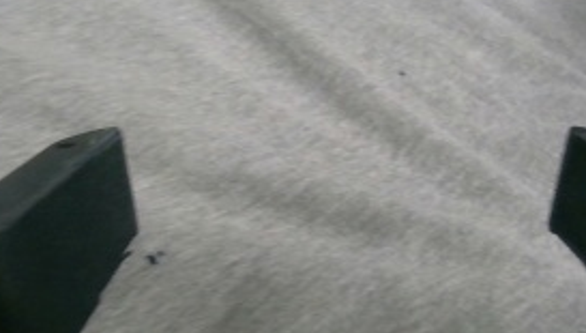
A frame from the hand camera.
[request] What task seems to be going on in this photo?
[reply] Unclear; perhaps handling or smoothing cloth.
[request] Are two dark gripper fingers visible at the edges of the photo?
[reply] Yes, two are visible.
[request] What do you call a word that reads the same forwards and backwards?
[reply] A word that reads the same in both directions is called a palindrome.
[request] If I'm looking through this camera, how far away is the surface at x=458, y=1 (centimetres)?
[reply] about 24.9 centimetres
[request] Let me know the depth of the surface at x=198, y=59. Use centimetres.
[reply] about 19.4 centimetres
[request] Give the depth of the grey fabric at x=316, y=136 relative to the camera. Use centimetres.
[reply] about 17.1 centimetres
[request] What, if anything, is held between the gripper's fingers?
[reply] Nothing is held between them.
